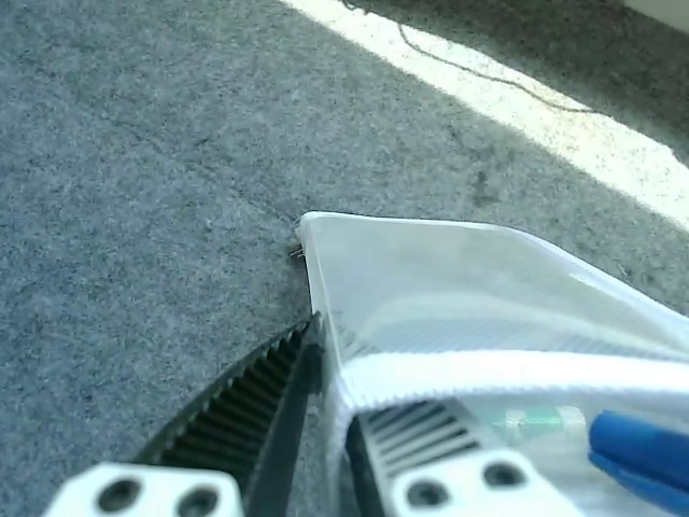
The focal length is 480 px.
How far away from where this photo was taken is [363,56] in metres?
0.347

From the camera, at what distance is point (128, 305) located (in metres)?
0.271

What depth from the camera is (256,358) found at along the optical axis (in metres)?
0.114

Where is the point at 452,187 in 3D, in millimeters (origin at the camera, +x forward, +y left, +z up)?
(313, -69, 44)

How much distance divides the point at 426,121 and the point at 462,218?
75 millimetres

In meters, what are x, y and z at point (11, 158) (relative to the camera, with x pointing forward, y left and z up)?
(0.298, 0.204, 0.060)

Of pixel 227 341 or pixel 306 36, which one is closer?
pixel 227 341

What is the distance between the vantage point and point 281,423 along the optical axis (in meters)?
0.097

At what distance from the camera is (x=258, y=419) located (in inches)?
3.69

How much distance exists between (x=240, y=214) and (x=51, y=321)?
0.117 m

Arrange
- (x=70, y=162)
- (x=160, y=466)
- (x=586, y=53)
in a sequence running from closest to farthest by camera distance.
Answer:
(x=160, y=466), (x=70, y=162), (x=586, y=53)

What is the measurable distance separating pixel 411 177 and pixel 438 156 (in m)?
0.025

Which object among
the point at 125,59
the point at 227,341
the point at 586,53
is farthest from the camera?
the point at 586,53

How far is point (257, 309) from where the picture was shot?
275 millimetres

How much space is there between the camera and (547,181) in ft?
1.050

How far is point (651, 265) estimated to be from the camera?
0.303 m

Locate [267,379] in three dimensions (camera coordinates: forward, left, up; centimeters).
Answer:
(10.6, 1.7, -2.7)

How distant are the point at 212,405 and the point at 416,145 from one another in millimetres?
261

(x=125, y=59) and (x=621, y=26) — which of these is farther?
(x=621, y=26)

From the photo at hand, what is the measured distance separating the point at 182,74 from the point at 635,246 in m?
0.315

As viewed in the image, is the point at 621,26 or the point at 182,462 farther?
the point at 621,26

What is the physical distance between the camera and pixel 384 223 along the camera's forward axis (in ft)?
0.910

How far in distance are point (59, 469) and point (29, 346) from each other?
6.6cm
